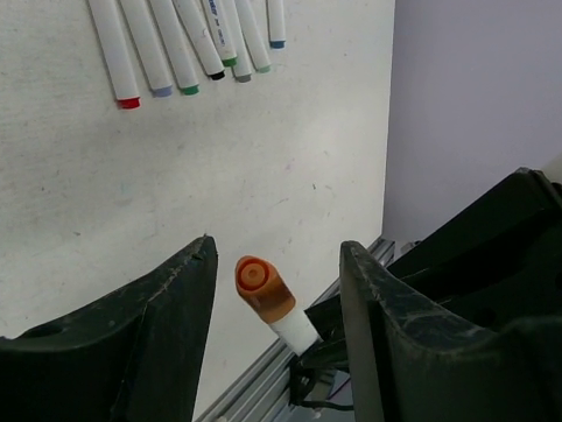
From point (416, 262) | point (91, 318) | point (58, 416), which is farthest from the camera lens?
point (416, 262)

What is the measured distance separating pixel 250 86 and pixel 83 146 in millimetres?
170

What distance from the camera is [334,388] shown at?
2.124ft

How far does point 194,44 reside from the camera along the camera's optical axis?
310 mm

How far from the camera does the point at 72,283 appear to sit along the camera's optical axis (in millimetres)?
266

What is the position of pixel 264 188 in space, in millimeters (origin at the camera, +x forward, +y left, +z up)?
(433, 16, 22)

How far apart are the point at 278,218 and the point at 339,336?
0.27 meters

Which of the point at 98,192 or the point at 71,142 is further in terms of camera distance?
the point at 98,192

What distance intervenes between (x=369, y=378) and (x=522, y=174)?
138mm

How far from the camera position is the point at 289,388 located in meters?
0.57

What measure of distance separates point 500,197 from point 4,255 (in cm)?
23.4

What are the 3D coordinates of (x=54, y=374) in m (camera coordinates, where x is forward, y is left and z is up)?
(0.053, 0.026, -0.019)

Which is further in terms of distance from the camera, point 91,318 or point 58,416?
point 91,318

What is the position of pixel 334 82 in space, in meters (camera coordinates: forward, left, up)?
(0.533, -0.063, 0.152)

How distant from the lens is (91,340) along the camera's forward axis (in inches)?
2.71

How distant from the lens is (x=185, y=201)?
340mm

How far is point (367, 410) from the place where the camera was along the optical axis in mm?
93

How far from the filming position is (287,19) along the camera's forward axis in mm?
420

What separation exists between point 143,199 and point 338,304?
16.0 centimetres

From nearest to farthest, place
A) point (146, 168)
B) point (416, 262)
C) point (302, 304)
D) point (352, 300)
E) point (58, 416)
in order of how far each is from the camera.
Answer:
point (58, 416) → point (352, 300) → point (416, 262) → point (146, 168) → point (302, 304)

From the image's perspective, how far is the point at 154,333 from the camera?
88 mm

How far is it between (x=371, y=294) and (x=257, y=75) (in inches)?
12.93

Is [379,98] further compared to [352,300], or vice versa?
[379,98]
